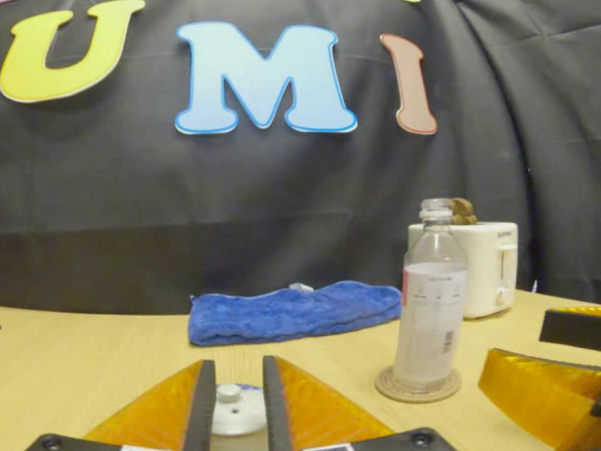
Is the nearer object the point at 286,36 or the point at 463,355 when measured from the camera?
the point at 463,355

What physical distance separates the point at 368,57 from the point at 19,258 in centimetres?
100.3

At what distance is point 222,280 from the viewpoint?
641mm

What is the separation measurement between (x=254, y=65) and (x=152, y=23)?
0.926 ft

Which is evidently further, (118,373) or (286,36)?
(286,36)

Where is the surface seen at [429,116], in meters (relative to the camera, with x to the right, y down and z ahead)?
(0.371, -0.332, 0.803)

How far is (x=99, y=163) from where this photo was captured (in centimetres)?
53.4

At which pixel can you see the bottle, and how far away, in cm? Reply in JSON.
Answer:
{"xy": [432, 305], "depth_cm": 26.7}

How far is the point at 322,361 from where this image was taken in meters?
0.40

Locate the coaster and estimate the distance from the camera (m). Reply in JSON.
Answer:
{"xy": [417, 388], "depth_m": 0.279}

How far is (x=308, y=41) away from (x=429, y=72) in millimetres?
393

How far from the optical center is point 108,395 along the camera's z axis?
26.2 centimetres

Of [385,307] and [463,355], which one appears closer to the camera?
[463,355]

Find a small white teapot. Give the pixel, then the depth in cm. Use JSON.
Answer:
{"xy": [238, 446], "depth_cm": 14.3}

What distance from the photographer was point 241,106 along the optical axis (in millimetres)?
629

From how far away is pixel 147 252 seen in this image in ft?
1.90

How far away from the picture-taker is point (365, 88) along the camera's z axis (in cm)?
72.7

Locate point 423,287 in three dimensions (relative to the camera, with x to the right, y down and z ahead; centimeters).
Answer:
(11.3, 6.1, 27.3)

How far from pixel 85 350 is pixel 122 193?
347 mm

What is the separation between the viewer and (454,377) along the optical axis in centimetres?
29.6
